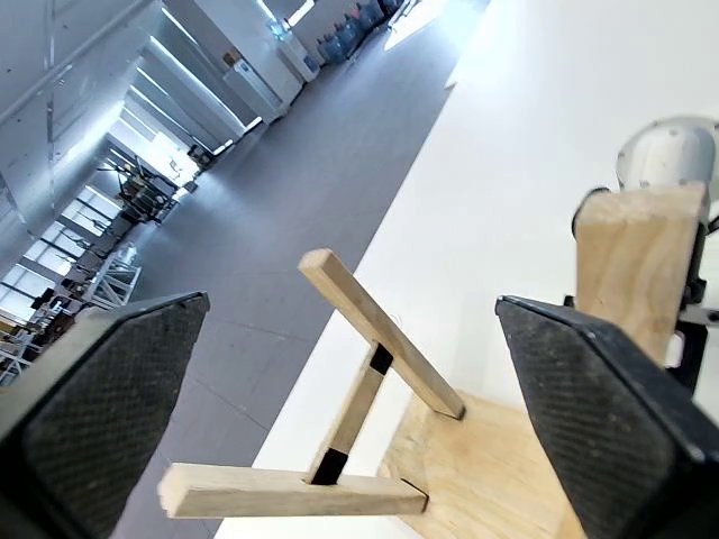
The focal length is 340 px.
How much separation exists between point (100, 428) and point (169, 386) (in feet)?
0.063

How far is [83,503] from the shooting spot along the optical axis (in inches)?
2.56

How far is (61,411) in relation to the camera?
0.195 feet

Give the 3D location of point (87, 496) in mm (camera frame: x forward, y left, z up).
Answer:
(66, 53, -41)

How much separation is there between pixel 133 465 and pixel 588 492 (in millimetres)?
94

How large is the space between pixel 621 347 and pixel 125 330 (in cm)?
9.3

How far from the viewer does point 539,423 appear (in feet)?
0.269

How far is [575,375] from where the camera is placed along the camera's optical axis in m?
0.065

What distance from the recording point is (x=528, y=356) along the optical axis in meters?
0.080

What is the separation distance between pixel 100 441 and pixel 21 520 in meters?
0.016

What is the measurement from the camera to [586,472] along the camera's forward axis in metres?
0.065

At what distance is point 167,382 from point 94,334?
23 millimetres

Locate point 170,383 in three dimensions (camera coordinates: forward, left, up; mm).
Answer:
(86, 47, -24)

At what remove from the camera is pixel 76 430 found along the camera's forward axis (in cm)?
6.3

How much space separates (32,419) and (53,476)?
0.040 feet

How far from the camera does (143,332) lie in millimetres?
73

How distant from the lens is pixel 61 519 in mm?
61

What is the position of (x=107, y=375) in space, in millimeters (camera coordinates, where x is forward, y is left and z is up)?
(67, 49, -17)
